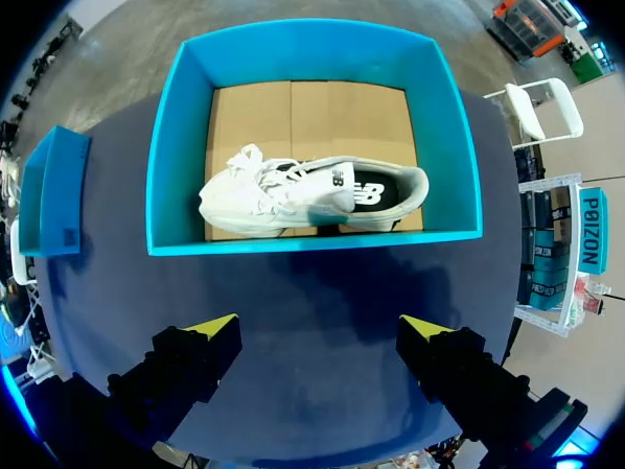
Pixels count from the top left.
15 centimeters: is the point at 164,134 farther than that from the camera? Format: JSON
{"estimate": true}
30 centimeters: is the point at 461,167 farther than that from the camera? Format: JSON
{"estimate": false}
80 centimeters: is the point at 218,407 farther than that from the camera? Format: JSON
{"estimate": false}
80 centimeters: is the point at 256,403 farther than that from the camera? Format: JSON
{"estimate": false}
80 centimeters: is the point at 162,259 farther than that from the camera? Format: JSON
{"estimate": false}
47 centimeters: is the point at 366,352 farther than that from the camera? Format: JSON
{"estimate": false}
